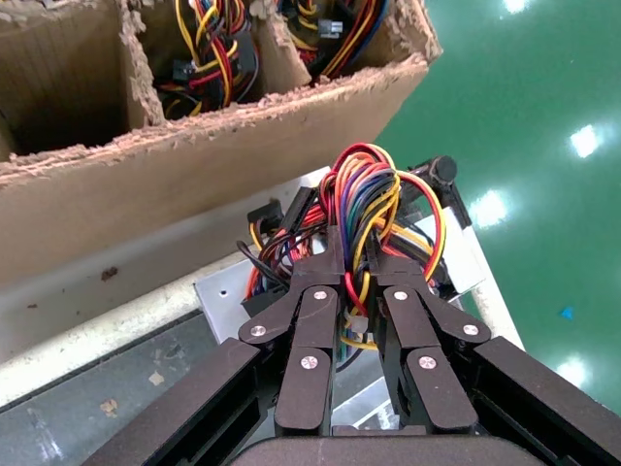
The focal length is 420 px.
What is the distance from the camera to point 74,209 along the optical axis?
0.813 feet

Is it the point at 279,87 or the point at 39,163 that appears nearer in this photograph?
the point at 39,163

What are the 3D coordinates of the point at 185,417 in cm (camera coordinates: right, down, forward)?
(-2.3, 3.4, 7.7)

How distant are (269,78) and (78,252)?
18.9cm

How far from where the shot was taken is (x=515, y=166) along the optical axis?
184.8 centimetres

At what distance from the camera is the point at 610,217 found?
201.8cm

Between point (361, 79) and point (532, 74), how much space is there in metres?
2.076

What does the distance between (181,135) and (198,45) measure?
57 millimetres

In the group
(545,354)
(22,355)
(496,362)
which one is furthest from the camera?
(545,354)

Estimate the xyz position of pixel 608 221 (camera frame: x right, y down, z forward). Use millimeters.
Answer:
(1459, -55, 2006)

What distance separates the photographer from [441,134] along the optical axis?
173.3 cm

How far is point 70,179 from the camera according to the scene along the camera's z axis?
0.218 metres

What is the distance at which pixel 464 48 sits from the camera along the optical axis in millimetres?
1841

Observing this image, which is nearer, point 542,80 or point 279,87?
point 279,87

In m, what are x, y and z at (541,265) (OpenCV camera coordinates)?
(1.016, 0.143, 1.815)

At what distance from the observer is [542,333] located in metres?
1.765

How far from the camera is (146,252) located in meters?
0.484

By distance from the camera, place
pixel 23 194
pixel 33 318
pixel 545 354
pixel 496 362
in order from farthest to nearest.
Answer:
pixel 545 354 → pixel 33 318 → pixel 23 194 → pixel 496 362

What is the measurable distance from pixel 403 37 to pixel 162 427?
0.320 meters

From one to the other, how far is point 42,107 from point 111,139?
0.090 meters

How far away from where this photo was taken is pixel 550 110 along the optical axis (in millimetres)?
1981

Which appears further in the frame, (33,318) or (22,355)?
(33,318)

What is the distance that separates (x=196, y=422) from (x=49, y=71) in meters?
0.298
